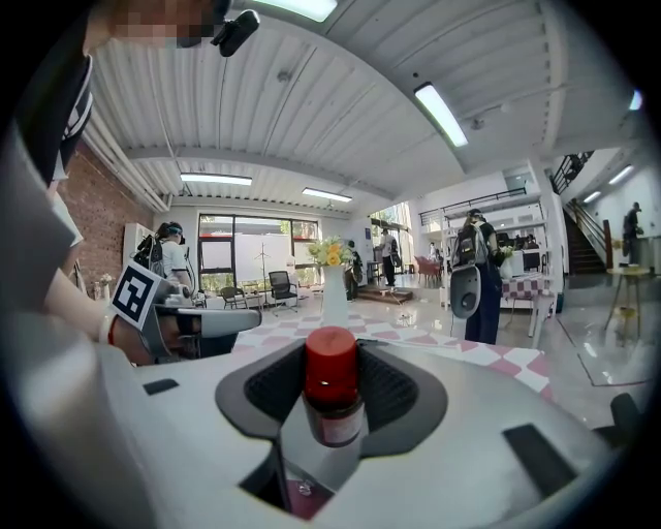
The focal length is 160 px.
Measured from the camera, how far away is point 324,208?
4893 mm

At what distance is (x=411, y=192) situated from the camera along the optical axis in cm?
355.3

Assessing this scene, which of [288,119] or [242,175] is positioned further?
[242,175]

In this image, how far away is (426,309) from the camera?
9.341 ft

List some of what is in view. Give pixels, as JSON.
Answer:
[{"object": "small bottle", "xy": [333, 398]}]

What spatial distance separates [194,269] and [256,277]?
5.262 ft

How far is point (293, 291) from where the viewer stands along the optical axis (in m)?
3.812

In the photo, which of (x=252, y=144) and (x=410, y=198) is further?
(x=410, y=198)

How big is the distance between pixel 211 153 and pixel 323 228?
3461 mm

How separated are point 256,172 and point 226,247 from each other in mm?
2154

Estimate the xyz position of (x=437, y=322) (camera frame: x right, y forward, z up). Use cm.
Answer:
(174.5, 214.8, -103.0)

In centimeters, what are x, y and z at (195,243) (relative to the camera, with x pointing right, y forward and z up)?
(-331.8, 311.0, 40.9)

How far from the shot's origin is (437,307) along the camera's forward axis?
2818mm

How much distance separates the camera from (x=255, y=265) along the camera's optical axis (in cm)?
396.8

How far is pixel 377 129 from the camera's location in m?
1.816

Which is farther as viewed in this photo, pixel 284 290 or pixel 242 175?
pixel 284 290

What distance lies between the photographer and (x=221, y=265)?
3.574 meters

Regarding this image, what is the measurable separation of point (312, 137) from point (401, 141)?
1406 mm
